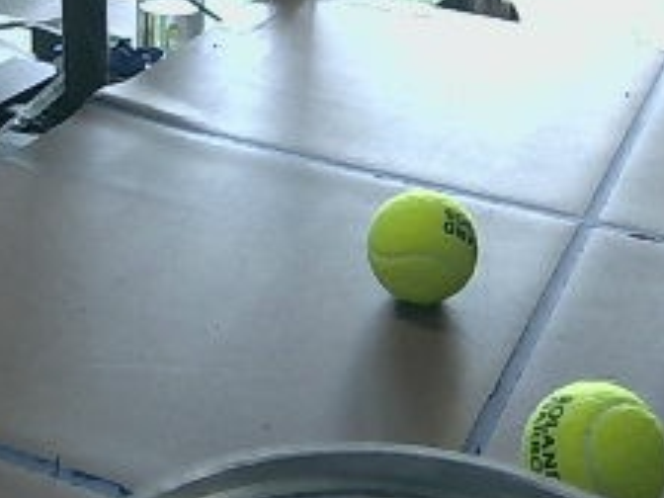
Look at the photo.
The camera is separated from the tennis ball at (422, 238) by 80.2 cm.
Width-wise, the tennis ball at (422, 238) comes in at 6.2 cm.
